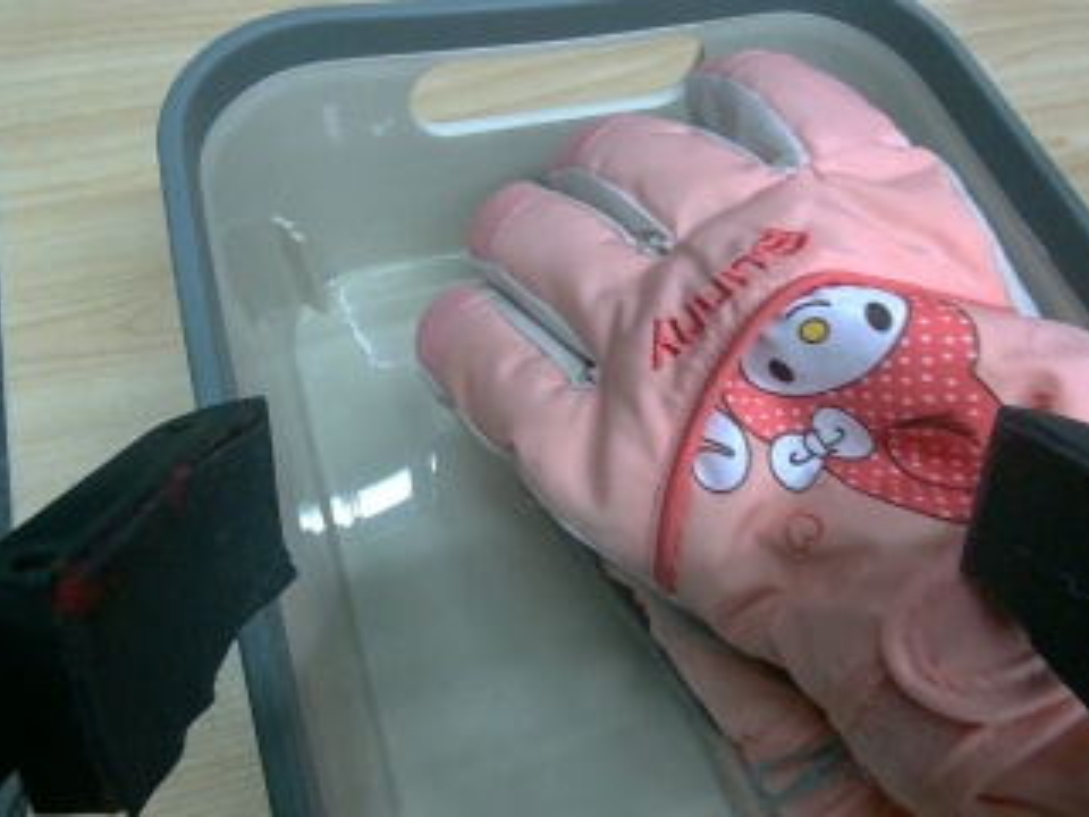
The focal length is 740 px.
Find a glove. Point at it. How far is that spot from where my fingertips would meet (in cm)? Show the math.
Where the fingertips would meet: at (617, 458), depth ~ 11.4 cm
Glove: at (736, 348), depth ~ 11.0 cm
Ahead = object depth - fingertip depth = 11.0 - 11.4 = -0.4 cm
Right of the fingertips ~ 1.7 cm
Down from the fingertips ~ -1.6 cm
Total distance = sqrt(ahead**2 + right**2 + down**2) = sqrt((-0.4)**2 + 1.7**2 + (-1.6)**2) = 2.4 cm
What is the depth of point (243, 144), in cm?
16.8
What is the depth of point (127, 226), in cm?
23.7
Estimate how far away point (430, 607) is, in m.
0.195
